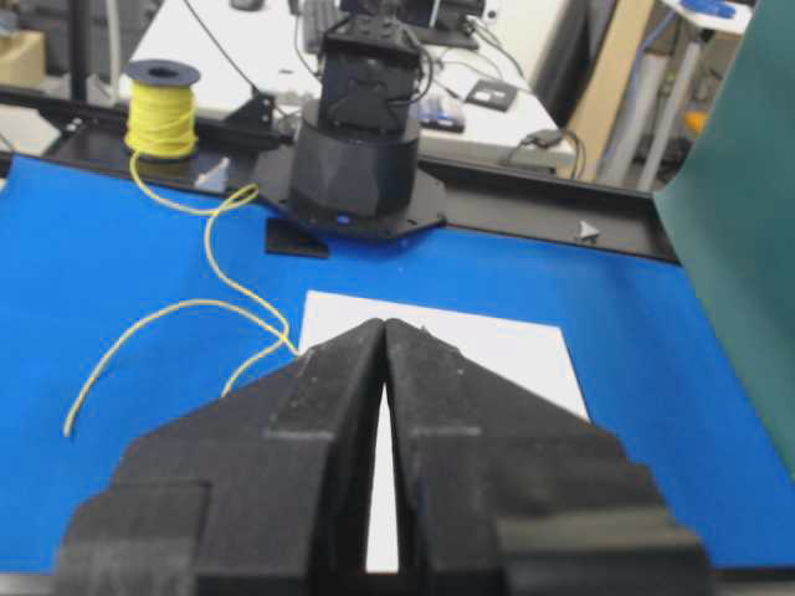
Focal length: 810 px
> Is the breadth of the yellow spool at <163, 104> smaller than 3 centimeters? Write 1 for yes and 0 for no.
0
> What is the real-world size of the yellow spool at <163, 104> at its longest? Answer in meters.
0.109 meters.
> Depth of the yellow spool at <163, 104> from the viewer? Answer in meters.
0.838 meters.
